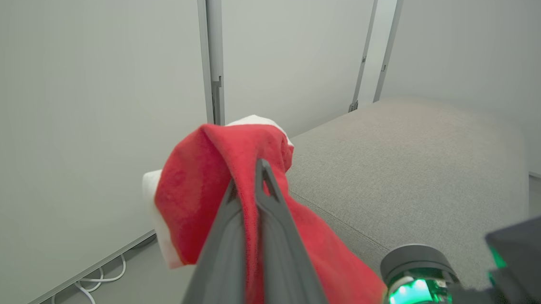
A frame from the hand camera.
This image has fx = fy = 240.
Comparing how far pixel (342, 168) and pixel (304, 141) are from the camera, the nearer is pixel (342, 168).
By my estimate, pixel (87, 251) is 0.578 m from the camera.
The segment joining pixel (342, 168) and pixel (339, 34) has a length of 0.859 m.
Pixel (339, 34) is at a depth of 1.124 m.
Pixel (51, 132) has a depth from the camera of 0.442 m.
